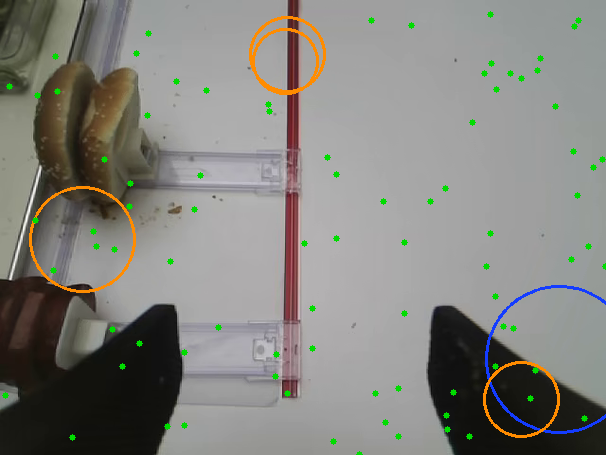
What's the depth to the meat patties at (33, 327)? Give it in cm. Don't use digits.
Twenty-five centimetres
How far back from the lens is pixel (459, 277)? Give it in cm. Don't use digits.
Thirty-four centimetres
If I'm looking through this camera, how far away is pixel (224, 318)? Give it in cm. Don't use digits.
Thirty-two centimetres
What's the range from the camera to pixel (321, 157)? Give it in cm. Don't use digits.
Thirty-eight centimetres
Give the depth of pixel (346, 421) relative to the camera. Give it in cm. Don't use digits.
Thirty centimetres
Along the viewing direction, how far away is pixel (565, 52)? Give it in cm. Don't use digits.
Forty-five centimetres
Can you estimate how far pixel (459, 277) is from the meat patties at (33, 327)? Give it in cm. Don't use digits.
Twenty-eight centimetres
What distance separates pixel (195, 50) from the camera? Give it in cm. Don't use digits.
Forty-three centimetres
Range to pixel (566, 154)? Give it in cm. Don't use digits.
Forty centimetres
